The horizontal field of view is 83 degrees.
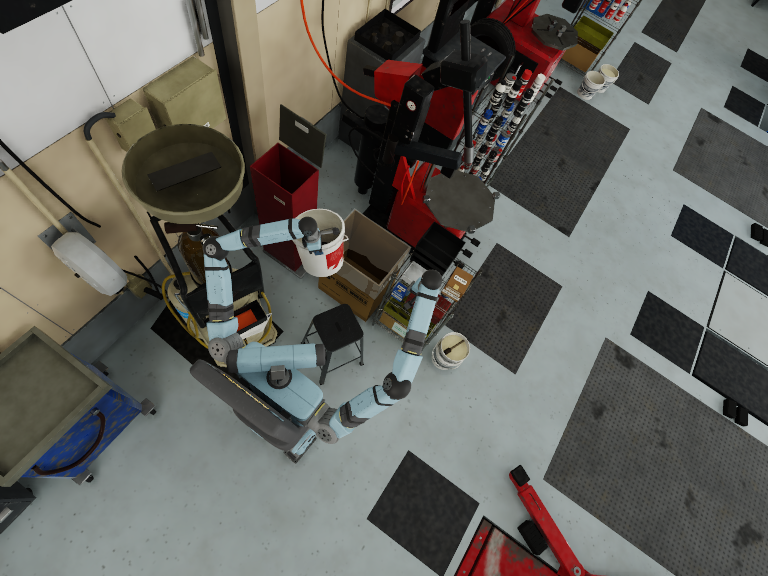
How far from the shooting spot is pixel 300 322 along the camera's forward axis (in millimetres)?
3504

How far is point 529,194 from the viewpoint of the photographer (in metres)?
4.489

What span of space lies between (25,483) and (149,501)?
0.772 metres

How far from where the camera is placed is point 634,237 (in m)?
4.494

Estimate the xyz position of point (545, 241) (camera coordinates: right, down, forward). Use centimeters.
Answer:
(160.1, -46.1, 427.4)

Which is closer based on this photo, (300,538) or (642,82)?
(300,538)

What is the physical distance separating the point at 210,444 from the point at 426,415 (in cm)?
159.0

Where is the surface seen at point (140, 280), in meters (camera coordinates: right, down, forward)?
(-1.665, -0.051, 2.946)

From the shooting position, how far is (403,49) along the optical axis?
11.216 ft

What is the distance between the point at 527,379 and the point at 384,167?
2102mm

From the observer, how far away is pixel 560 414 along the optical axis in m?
3.555

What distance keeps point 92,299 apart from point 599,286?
4.179m

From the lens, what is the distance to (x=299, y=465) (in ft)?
10.062

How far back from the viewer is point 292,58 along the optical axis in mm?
3001

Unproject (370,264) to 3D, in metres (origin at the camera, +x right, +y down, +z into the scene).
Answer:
(-0.115, -0.200, 3.665)

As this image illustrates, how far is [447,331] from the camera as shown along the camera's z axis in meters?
3.692

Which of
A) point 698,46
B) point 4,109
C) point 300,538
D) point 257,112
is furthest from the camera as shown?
point 698,46

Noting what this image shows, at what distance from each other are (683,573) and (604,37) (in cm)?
550.1

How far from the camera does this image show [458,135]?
4.378 meters

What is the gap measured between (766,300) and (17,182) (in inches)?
240.67

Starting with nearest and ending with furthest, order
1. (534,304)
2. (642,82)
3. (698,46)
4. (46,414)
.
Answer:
(46,414) → (534,304) → (642,82) → (698,46)

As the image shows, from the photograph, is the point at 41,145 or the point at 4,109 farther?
the point at 41,145

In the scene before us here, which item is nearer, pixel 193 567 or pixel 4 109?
pixel 4 109
